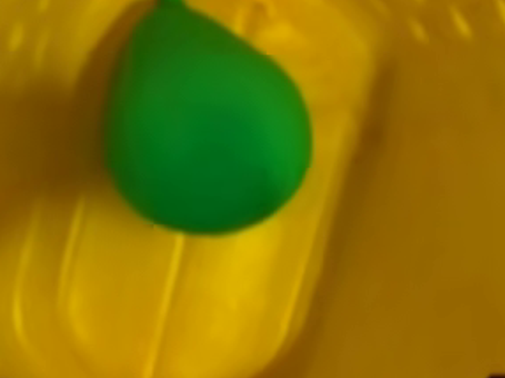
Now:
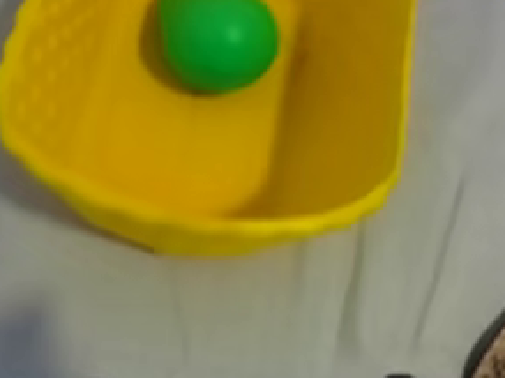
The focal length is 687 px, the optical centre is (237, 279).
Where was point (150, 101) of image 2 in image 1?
[120, 211]
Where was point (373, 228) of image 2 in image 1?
hidden
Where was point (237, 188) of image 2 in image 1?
[247, 350]
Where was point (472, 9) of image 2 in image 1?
out of view
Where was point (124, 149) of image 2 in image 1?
[78, 292]
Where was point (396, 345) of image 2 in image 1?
out of view
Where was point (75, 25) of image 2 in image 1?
out of view
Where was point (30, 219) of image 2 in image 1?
out of view
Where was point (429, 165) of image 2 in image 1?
out of view
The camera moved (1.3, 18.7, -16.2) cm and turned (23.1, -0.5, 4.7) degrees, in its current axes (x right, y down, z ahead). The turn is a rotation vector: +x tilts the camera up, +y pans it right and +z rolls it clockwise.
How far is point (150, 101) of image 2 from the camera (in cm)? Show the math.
In image 1: (120, 211)
Lens distortion: too large to triangulate
Depth by eye ≈ 40.4 cm
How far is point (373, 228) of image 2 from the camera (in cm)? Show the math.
In image 1: hidden, so can't triangulate
Depth by eye ≈ 43.3 cm
